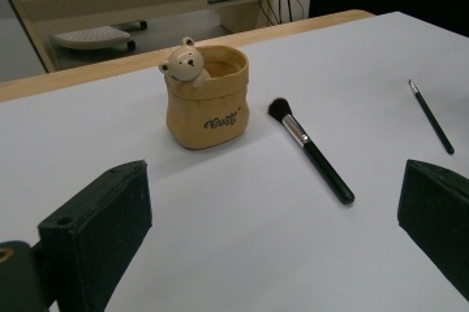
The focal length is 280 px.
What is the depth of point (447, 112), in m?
0.35
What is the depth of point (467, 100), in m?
0.37
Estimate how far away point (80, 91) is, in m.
0.36
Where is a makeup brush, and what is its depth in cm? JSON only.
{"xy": [278, 109], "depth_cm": 31.9}
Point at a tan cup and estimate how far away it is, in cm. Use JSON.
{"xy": [207, 112], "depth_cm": 25.5}
